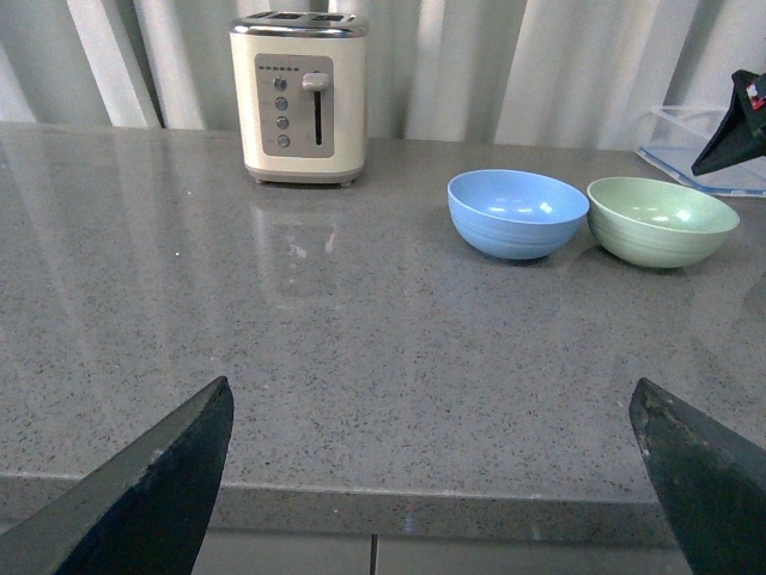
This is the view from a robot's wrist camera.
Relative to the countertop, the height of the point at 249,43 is 16.9 centimetres.
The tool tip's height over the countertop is 14.6 centimetres.
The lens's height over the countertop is 21.9 centimetres.
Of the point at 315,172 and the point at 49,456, the point at 315,172 is higher.
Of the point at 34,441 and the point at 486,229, the point at 486,229 is higher.
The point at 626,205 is 3.2 centimetres above the countertop.
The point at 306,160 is 4.6 centimetres above the countertop.
